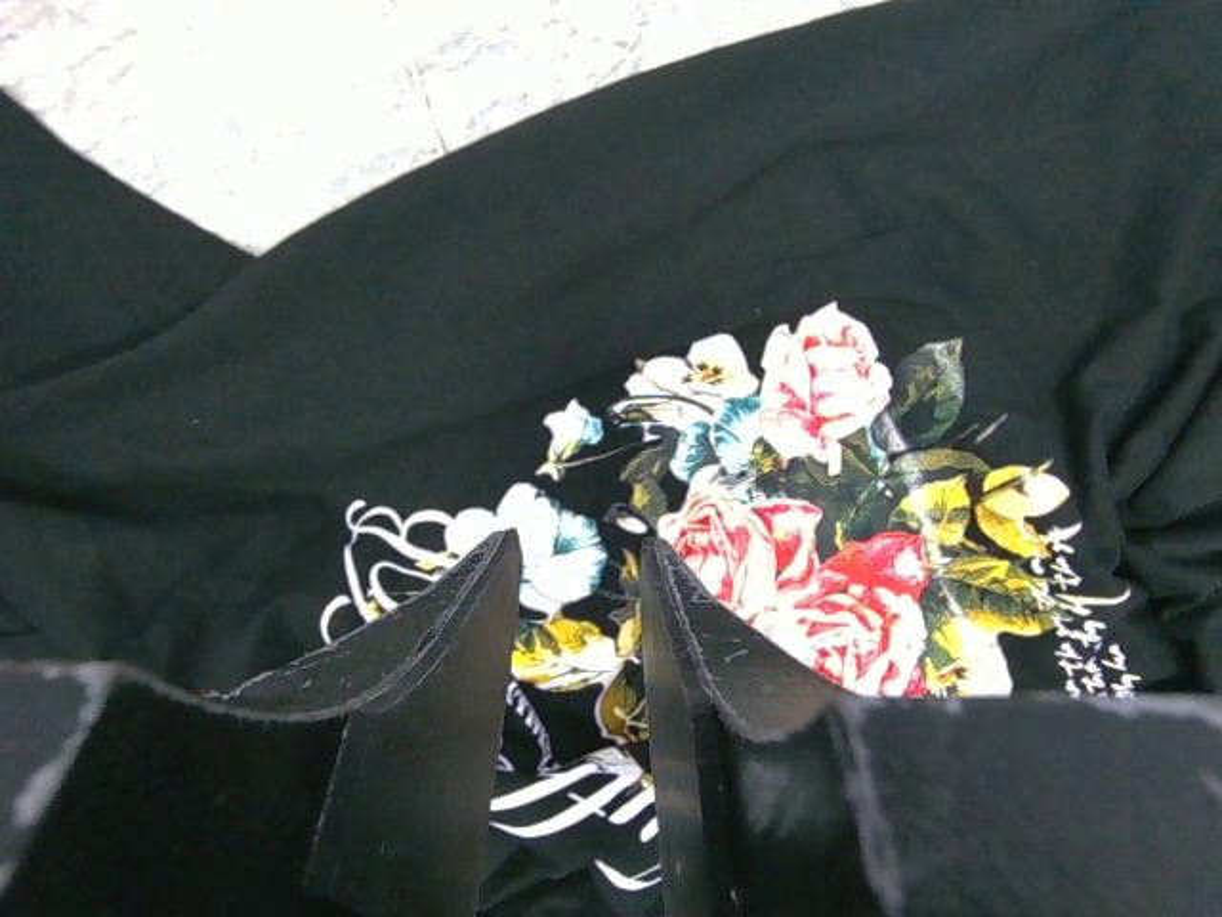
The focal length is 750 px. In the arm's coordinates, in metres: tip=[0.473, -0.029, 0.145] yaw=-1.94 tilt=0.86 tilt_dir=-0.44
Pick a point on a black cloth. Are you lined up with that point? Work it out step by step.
Black cloth: pixel (948, 482)
Spot straight below the gripper: (564, 504)
Offset right in the image ~ 0.147 m
Offset up in the image ~ 0.009 m
Image right, in the arm's axes = (cos(yaw), sin(yaw)) = (cos(-1.94), sin(-1.94)) = (-0.361, -0.933)
Image up, in the arm's axes = (-sin(yaw), cos(yaw)) = (0.933, -0.361)
Move = offset right * image right + offset up * image up = 0.147 * (-0.361, -0.933) + 0.009 * (0.933, -0.361) = (-0.045, -0.140) m
New position = tip + move = (0.473, -0.029) + (-0.045, -0.140) = (0.428, -0.169) m
Length of the move = sqrt((-0.045)**2 + (-0.140)**2) = 0.147 m
Lined up (within 0.02 m)? 0.147 >= 0.02, so no
